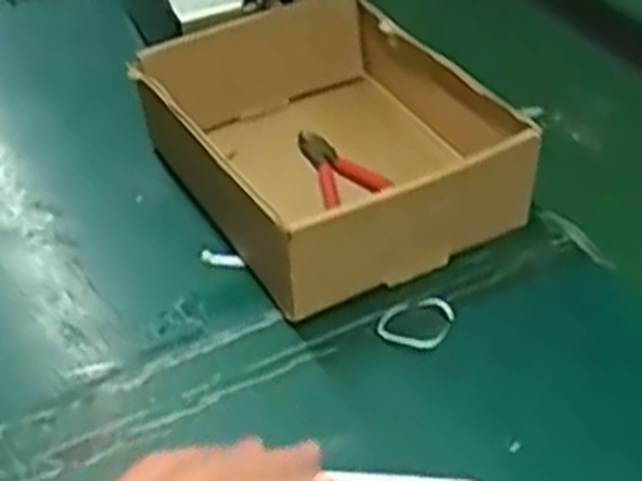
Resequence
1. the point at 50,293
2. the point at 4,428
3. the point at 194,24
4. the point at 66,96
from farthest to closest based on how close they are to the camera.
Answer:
the point at 66,96 → the point at 194,24 → the point at 50,293 → the point at 4,428

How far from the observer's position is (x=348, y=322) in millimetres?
591

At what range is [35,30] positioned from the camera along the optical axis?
2.811 feet

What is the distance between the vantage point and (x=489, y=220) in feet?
2.053

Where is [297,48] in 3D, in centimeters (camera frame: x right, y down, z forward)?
(-1.7, -13.4, 73.3)

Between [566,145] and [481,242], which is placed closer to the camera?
[481,242]

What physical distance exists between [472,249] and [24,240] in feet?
0.912

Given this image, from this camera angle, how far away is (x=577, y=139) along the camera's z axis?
0.724 metres

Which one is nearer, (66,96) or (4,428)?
(4,428)

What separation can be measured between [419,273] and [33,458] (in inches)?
9.46

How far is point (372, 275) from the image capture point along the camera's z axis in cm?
60.5

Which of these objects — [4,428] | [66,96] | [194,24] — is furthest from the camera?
[66,96]

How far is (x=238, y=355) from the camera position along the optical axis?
0.579m

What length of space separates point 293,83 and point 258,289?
19.2cm

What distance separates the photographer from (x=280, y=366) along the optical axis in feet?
1.879

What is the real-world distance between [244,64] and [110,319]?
0.694 ft

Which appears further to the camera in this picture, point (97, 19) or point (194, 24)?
point (97, 19)

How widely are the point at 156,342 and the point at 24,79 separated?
0.316 m

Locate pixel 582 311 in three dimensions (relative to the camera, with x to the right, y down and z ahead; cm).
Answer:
(15.2, 4.1, 61.9)

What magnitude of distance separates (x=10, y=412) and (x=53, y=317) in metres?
0.070

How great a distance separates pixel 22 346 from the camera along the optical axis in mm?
583

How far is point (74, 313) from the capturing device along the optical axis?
0.606 m

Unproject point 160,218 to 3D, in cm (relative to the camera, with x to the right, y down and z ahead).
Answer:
(-10.3, -1.4, 66.9)
